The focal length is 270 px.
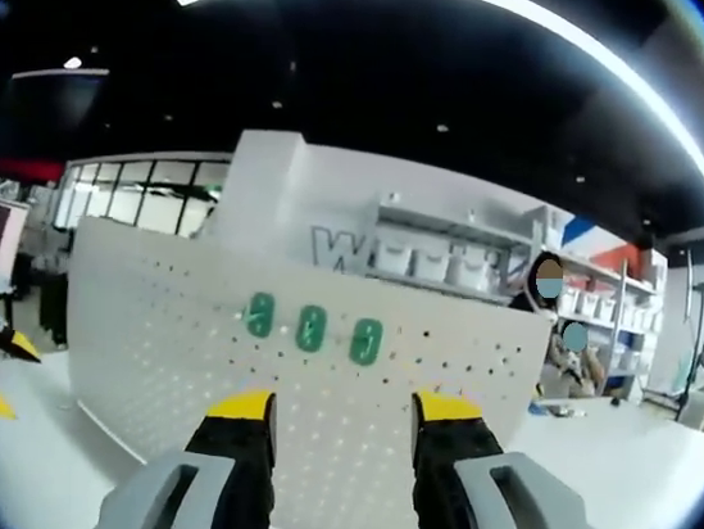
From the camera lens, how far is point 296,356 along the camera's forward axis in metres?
0.245

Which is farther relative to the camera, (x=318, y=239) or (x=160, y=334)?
(x=318, y=239)

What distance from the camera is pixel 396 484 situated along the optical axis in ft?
0.741

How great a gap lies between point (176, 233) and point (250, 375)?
394.8 cm

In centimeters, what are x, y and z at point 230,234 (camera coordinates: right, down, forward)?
(-123.9, -31.0, 257.1)

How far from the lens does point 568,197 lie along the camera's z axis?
2454 mm

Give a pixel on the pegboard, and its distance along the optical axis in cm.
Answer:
[159, 335], 25.9 cm

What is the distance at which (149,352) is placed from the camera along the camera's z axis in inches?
10.20

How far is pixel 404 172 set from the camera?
2746mm

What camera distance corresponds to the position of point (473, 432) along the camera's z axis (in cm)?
7.3

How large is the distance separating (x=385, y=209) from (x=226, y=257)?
206.4 centimetres

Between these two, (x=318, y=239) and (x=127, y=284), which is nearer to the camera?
(x=127, y=284)

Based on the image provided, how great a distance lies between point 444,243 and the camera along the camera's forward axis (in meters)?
2.658

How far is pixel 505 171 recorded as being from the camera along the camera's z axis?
99.53 inches

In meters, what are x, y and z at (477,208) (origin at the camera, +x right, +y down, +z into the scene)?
(1.345, -0.596, 2.652)

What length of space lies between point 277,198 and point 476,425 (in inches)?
107.82

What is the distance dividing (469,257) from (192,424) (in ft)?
9.265

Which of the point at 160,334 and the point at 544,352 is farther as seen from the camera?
the point at 160,334
